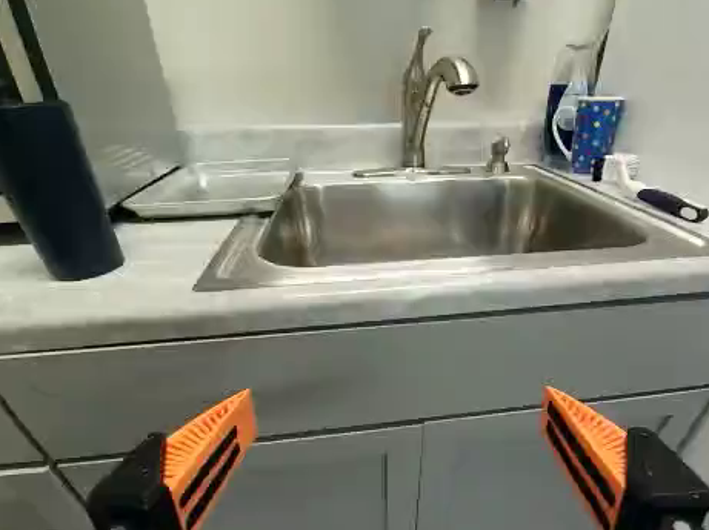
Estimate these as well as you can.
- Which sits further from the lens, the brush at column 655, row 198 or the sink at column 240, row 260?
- The brush
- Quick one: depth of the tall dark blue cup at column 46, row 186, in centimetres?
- 34.3 centimetres
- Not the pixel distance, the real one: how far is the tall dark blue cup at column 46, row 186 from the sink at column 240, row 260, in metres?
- 0.185 metres
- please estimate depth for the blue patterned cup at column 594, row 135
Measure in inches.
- 29.7 inches
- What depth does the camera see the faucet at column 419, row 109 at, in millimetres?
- 710 millimetres
